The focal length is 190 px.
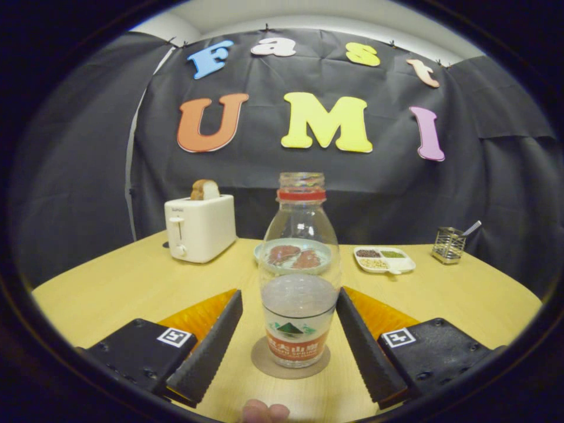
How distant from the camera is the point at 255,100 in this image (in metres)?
0.65

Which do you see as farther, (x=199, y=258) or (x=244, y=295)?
(x=199, y=258)

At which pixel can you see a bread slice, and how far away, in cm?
[205,189], 49.1 cm

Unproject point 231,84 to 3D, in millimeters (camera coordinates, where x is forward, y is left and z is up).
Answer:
(639, 237, 659)

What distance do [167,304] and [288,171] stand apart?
594 millimetres

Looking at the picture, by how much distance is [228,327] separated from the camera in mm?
98

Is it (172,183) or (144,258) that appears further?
(172,183)

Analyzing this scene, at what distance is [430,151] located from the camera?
22.80 inches

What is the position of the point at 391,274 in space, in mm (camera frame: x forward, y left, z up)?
(362, -253, -166)

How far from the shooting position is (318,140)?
64.8cm

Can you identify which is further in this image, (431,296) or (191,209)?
(191,209)

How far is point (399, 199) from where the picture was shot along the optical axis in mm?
636

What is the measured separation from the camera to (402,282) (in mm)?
317

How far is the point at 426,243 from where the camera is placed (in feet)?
2.13

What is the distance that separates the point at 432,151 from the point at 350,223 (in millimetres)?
535

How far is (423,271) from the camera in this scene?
0.35 m

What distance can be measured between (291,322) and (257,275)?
0.980 feet

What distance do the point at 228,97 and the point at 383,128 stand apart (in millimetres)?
664
